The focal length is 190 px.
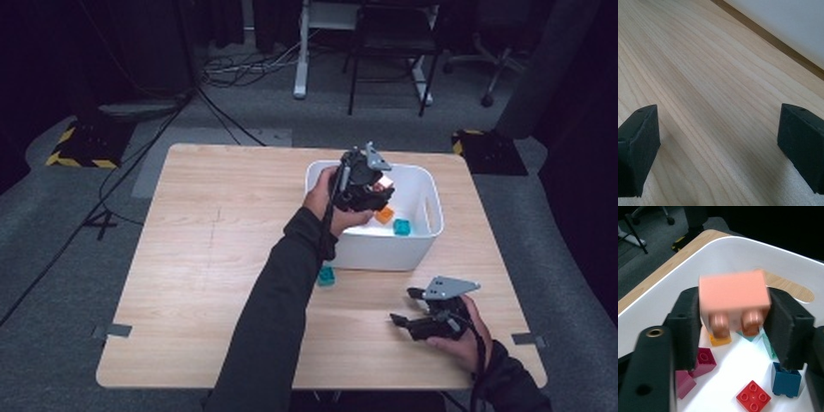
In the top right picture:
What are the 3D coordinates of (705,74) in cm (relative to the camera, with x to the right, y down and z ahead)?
(-1.1, -2.0, 12.9)

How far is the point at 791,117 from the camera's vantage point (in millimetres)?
86

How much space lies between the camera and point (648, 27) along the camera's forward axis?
0.15m

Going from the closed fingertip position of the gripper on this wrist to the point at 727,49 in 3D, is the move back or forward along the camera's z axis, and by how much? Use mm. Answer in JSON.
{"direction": "forward", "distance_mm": 30}

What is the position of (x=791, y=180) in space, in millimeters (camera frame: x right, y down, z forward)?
(36, 40, 99)

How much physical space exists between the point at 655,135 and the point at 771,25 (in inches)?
4.28

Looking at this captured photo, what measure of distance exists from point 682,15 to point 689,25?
1.5 centimetres

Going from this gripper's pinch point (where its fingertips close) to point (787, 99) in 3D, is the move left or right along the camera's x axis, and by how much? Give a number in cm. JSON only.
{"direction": "right", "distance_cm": 4.4}

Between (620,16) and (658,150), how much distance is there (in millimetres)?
128

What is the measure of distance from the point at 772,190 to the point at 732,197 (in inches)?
0.81

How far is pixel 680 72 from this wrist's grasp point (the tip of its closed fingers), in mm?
41

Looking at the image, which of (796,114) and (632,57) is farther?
(632,57)

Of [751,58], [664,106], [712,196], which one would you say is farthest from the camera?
[751,58]

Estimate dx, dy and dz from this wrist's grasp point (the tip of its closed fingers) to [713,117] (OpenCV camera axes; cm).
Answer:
(-0.3, 0.2, 0.0)

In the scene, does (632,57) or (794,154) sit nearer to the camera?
(794,154)

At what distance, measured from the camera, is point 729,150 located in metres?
0.10

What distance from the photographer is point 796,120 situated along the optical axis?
0.08m

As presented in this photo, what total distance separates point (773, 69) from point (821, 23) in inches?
1.53

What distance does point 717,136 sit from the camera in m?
0.11

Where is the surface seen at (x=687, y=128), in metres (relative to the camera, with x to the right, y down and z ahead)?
(-0.020, 0.015, 0.108)

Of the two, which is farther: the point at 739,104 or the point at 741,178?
the point at 739,104

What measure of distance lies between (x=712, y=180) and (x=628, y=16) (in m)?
0.15

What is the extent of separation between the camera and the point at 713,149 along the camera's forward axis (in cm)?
10.3

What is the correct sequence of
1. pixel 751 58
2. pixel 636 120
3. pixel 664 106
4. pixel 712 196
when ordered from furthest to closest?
pixel 751 58
pixel 664 106
pixel 712 196
pixel 636 120

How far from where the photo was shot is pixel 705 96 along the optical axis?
12.0cm

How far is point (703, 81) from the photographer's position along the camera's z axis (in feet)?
0.41

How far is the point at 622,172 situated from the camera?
0.06 m
